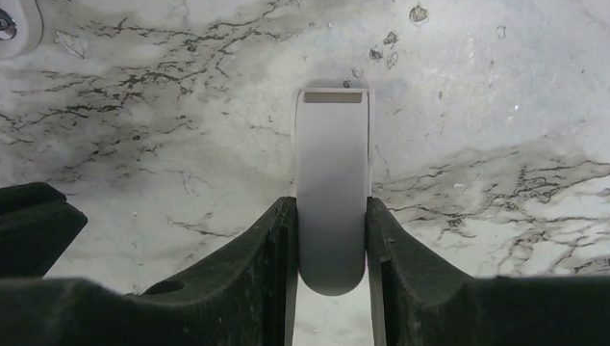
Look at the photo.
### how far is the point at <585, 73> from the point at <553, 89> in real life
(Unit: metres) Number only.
0.011

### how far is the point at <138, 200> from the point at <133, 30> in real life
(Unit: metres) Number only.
0.072

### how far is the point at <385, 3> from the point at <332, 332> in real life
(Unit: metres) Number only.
0.157

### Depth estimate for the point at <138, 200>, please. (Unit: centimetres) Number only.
18.5

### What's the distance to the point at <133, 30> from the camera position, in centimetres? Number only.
14.8

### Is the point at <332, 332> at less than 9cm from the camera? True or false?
False.

